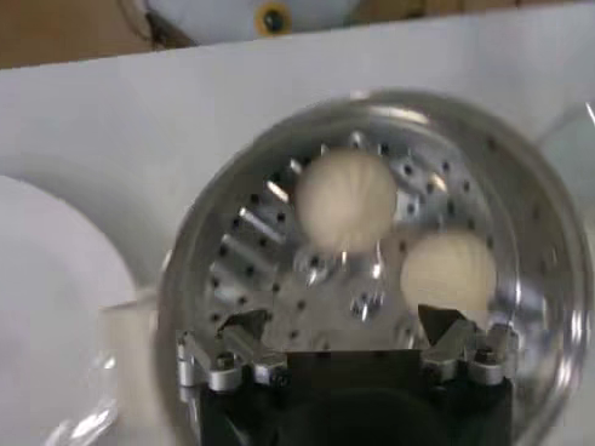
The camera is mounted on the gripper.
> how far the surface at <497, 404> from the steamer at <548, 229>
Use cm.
18.8 cm
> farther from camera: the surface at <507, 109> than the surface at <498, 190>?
Yes
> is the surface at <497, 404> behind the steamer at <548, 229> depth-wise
No
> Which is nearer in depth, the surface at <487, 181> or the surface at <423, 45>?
The surface at <487, 181>
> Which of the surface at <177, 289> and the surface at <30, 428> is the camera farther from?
The surface at <30, 428>
